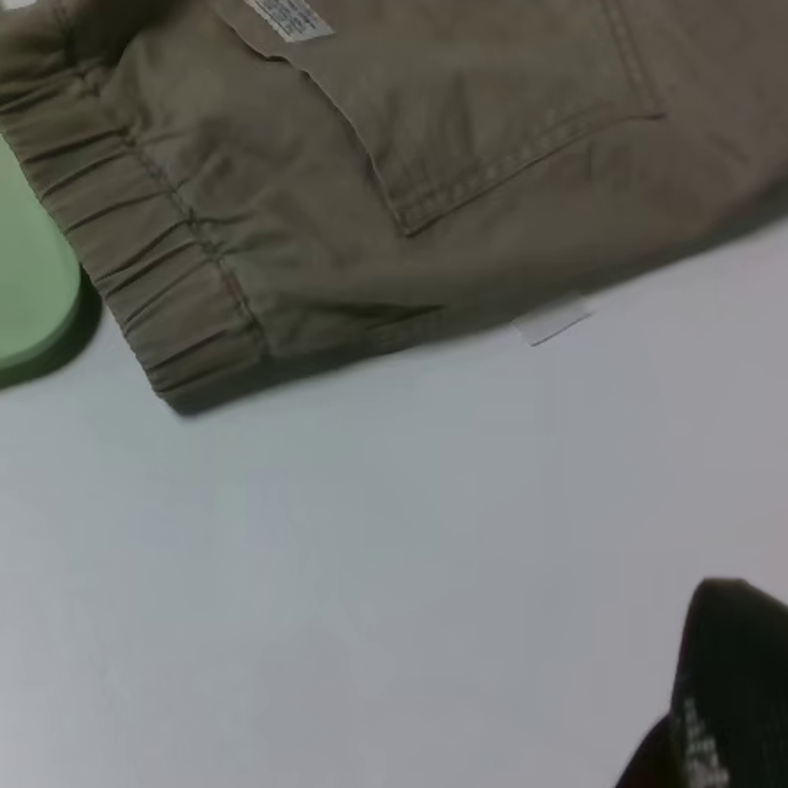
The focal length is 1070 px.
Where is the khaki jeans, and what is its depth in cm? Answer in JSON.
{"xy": [294, 178], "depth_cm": 36.9}
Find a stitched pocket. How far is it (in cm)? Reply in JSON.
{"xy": [461, 81], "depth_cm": 39.3}
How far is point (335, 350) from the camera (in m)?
0.382
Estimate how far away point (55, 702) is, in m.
0.329
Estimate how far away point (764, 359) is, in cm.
38.1
